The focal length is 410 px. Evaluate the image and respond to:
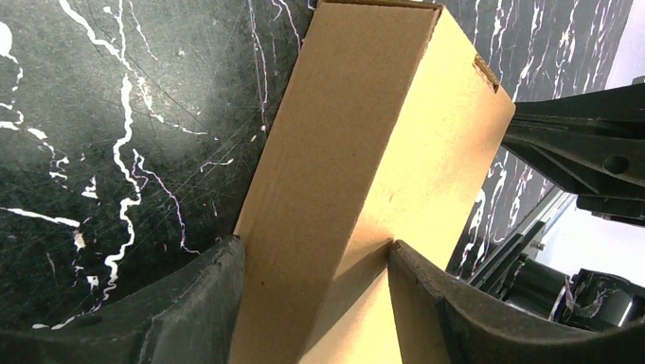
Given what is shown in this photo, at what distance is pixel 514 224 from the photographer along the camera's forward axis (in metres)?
0.469

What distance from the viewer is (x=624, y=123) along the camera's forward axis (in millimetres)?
176

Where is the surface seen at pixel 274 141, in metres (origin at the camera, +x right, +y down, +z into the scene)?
(-0.017, -0.014, 0.148)

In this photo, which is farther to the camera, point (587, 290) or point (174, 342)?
point (587, 290)

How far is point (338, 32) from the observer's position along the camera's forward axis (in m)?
0.138

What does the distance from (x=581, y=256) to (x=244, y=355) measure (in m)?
0.797

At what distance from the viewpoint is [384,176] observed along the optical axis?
122 mm

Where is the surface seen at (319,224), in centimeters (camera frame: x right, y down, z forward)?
(-0.1, 1.3, 12.7)

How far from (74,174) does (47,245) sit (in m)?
0.021

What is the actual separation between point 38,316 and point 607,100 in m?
0.231

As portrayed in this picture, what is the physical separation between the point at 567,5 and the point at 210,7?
34.3cm

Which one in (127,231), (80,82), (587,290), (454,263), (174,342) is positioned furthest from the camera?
(587,290)

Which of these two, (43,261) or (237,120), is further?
(237,120)

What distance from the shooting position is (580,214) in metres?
0.719

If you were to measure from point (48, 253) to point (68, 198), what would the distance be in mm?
17

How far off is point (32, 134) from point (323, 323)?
9.4 cm

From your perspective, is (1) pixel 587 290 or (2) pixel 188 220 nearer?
(2) pixel 188 220

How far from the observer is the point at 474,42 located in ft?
0.812

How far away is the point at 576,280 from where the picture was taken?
47.4 centimetres

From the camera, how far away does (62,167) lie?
10.5cm

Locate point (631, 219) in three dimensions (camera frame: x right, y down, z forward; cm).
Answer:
(15.9, 1.9, 20.7)

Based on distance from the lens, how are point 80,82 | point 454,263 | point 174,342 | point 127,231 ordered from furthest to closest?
point 454,263 → point 127,231 → point 80,82 → point 174,342

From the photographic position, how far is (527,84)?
34.0 cm
